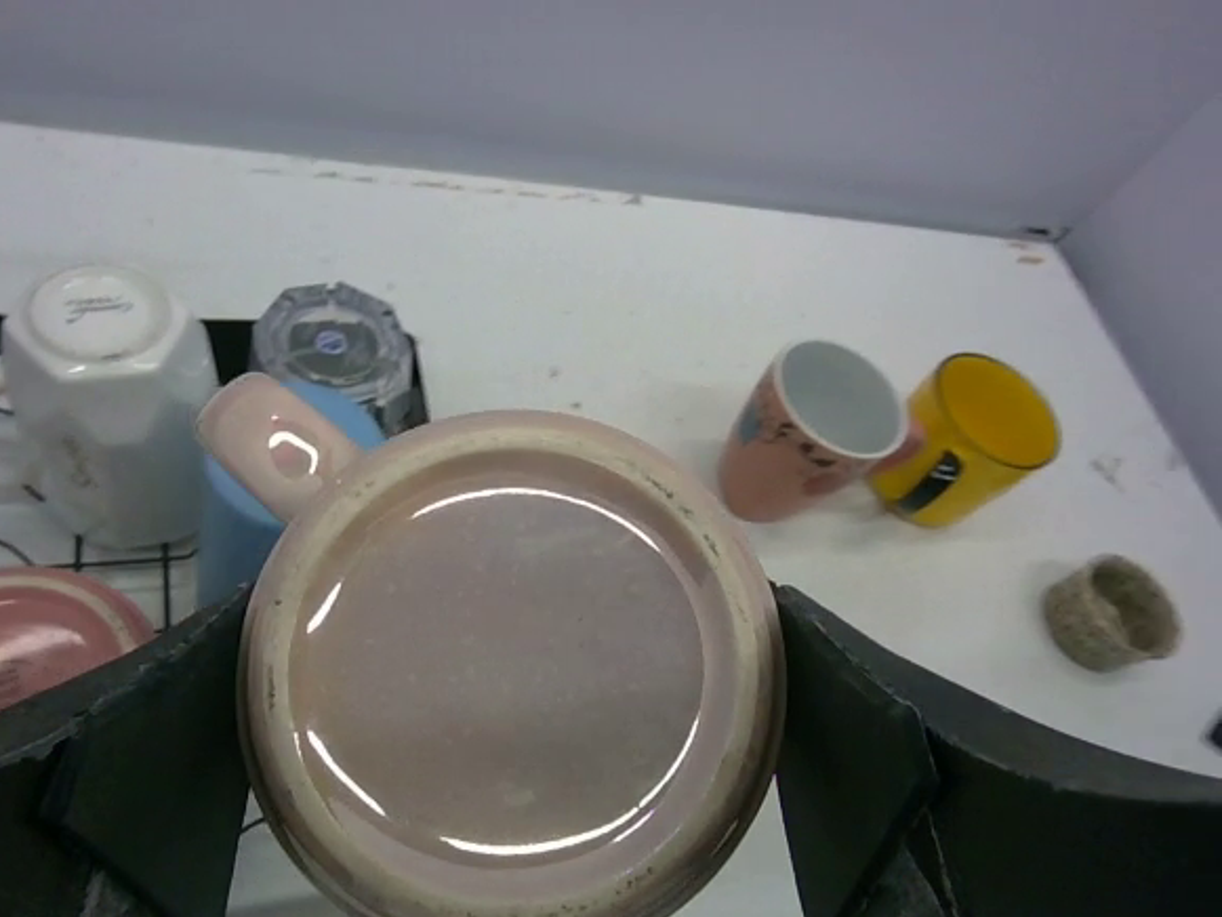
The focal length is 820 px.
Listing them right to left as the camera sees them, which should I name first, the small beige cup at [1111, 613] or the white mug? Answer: the small beige cup
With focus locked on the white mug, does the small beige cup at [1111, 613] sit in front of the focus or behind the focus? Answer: behind the focus
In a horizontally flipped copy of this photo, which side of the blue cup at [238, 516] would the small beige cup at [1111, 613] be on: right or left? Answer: left
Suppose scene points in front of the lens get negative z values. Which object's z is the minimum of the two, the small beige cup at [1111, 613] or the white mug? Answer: the small beige cup
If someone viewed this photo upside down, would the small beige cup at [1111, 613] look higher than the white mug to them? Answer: yes
